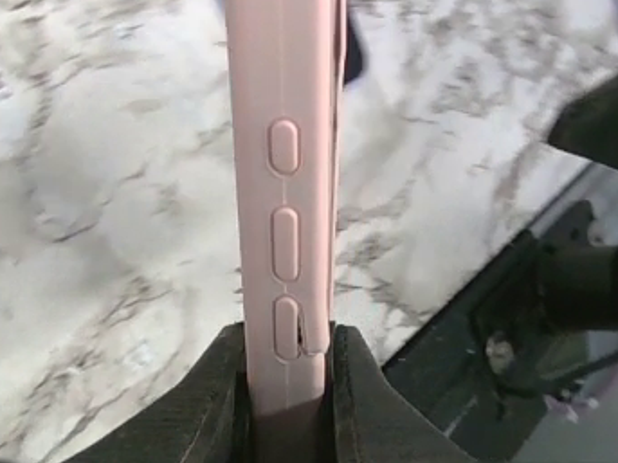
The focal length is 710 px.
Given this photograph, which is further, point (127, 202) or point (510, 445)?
point (510, 445)

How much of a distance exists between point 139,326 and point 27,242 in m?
0.059

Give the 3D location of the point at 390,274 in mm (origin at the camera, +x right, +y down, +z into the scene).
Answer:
(48, 26, 416)

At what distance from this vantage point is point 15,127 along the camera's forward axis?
27.0cm

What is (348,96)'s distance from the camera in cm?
40.1

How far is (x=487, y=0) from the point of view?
20.18 inches

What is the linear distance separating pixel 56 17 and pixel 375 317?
227mm

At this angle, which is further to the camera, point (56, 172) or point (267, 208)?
point (56, 172)

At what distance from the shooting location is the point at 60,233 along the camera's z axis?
0.278m

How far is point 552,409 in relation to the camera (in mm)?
534

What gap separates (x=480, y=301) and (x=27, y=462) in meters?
0.309

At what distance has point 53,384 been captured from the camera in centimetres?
27.2

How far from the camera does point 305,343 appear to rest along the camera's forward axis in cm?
10.1

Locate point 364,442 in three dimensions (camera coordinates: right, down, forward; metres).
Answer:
(0.007, 0.025, 0.083)

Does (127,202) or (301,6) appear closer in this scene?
(301,6)

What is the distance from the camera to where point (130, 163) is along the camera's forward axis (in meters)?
0.302

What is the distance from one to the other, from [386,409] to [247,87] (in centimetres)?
4.6

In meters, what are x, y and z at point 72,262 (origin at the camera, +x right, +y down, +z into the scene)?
(-0.093, 0.012, 0.281)

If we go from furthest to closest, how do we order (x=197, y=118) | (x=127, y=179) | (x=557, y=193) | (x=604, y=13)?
(x=604, y=13), (x=557, y=193), (x=197, y=118), (x=127, y=179)

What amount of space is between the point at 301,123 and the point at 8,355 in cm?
21.6

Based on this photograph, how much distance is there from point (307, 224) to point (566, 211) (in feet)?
1.701

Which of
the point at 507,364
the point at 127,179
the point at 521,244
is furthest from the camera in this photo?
the point at 521,244

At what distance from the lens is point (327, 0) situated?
7.9 centimetres
